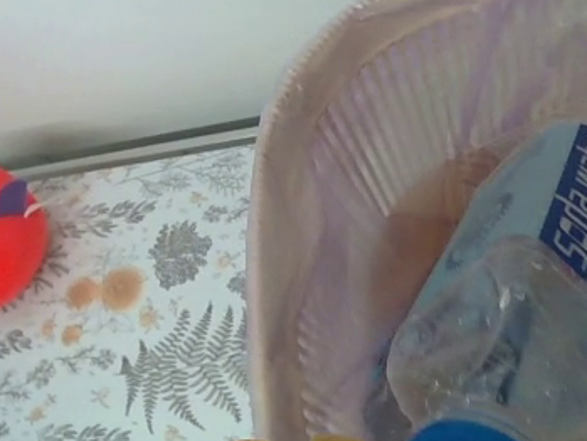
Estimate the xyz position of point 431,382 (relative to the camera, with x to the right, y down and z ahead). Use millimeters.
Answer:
(35, 41, 168)

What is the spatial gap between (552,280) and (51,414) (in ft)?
1.573

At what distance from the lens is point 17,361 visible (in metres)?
0.575

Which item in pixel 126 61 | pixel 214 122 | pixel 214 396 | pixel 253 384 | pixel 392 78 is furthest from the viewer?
pixel 214 122

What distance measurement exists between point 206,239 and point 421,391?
413 mm

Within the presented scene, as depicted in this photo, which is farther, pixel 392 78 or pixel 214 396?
pixel 214 396

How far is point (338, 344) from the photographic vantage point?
0.209 metres

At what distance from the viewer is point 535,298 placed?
16.7cm

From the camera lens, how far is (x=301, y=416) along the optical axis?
0.175m

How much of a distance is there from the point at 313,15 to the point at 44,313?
34.8 cm

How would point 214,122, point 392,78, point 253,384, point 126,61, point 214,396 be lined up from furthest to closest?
1. point 214,122
2. point 126,61
3. point 214,396
4. point 392,78
5. point 253,384

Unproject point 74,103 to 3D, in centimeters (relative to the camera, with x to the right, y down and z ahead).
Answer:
(-21.0, -11.2, 63.3)

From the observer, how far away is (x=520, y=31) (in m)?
0.236

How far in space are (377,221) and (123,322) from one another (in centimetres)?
36.4

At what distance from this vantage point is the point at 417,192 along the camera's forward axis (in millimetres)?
264

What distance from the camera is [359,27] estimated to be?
0.735 feet

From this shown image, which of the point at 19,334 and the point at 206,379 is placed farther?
the point at 19,334

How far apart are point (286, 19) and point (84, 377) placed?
0.336 metres

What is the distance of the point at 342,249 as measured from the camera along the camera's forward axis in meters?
0.226

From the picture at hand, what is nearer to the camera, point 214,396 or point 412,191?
point 412,191

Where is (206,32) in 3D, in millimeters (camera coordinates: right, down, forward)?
(-72, -154, 545)

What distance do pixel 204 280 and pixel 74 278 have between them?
13.1 cm

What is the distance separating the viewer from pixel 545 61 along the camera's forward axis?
24.5cm
